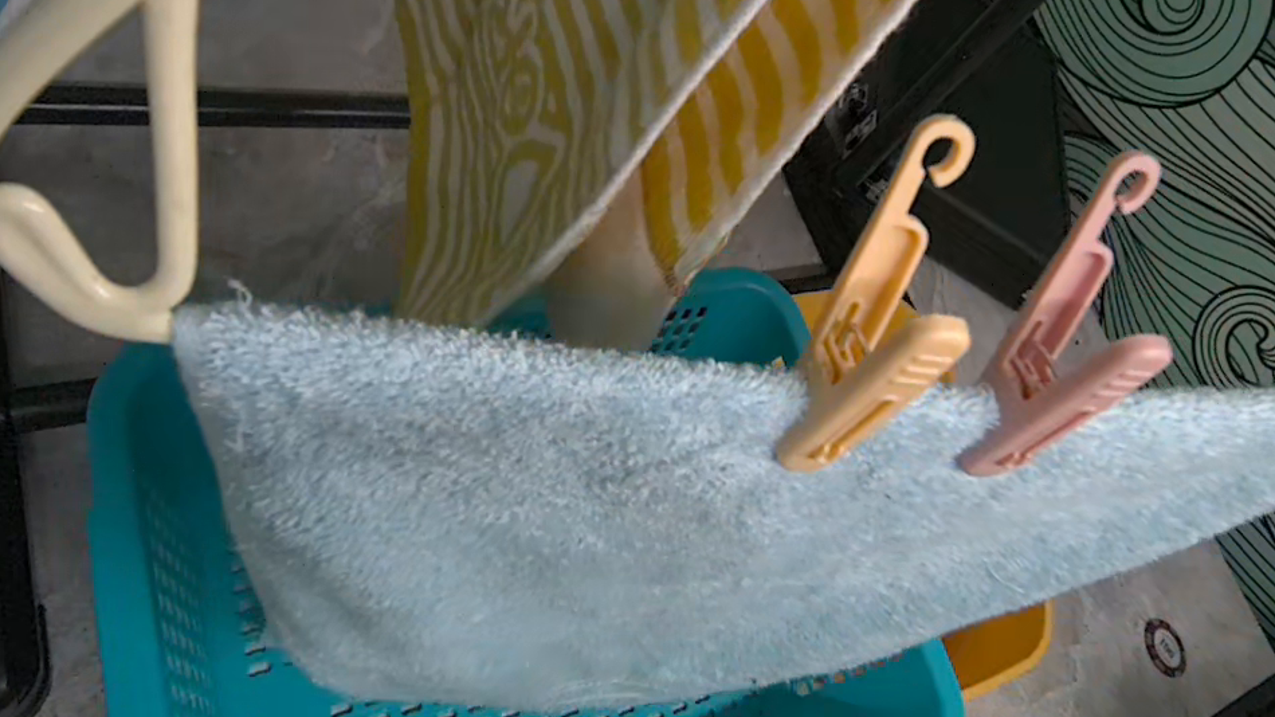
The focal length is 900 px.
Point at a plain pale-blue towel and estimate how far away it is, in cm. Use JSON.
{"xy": [521, 524], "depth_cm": 21.6}
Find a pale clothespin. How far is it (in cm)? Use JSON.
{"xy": [870, 372], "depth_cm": 18.3}
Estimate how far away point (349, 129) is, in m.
0.558
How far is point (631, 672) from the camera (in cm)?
29.7
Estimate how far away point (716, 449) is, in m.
0.202
